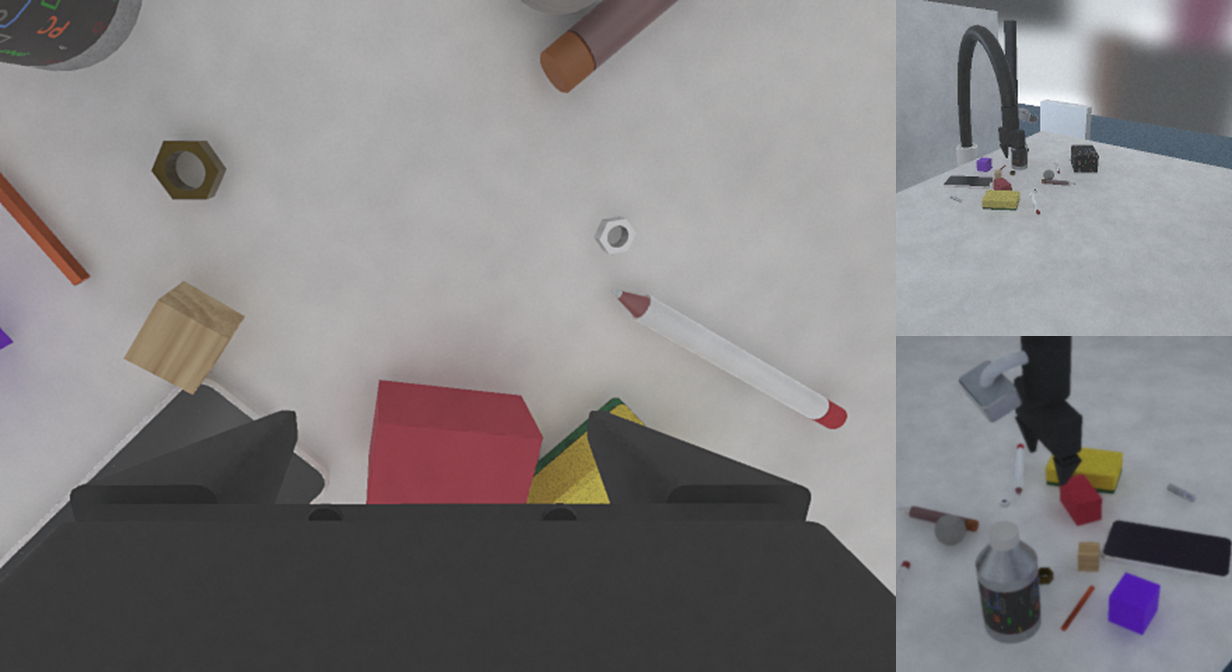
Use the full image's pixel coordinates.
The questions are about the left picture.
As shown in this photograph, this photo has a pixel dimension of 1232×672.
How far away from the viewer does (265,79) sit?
0.618 feet

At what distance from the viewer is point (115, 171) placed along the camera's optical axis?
0.634 ft

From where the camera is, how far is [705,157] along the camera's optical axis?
21.4 cm

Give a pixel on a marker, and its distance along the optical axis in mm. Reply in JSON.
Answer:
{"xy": [730, 359], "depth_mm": 233}

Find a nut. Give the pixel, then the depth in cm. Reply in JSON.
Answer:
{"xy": [172, 177], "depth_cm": 19.0}

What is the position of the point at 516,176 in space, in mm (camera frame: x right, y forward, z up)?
(26, 208, 61)

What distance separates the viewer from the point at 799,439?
266 mm

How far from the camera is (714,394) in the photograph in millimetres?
252

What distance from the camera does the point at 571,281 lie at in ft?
0.739

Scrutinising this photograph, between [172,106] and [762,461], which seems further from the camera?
[762,461]

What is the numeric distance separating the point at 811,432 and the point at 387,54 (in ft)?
0.839

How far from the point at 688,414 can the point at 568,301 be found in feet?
0.273

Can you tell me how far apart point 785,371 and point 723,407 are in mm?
32

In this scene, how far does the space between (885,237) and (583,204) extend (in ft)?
0.444

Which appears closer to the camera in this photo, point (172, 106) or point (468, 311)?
point (172, 106)

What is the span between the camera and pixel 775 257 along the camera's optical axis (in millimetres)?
232

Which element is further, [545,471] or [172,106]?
[545,471]

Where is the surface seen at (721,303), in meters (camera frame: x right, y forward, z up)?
(0.118, 0.236, 0.014)

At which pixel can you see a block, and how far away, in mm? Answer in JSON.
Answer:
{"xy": [451, 445], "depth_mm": 204}

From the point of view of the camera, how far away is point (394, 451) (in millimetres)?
202
